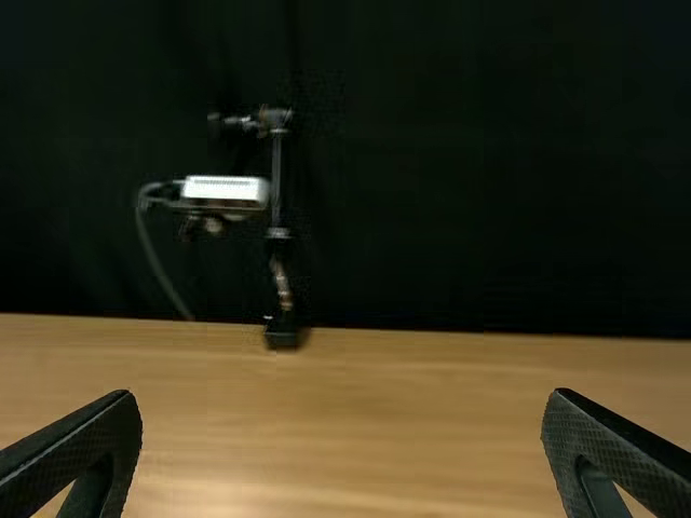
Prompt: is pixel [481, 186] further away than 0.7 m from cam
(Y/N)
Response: N

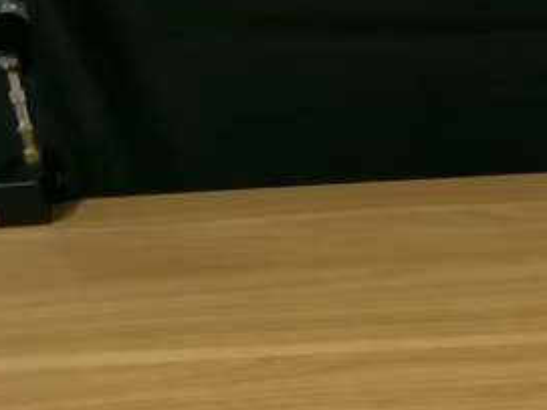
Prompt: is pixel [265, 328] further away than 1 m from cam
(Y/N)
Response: N

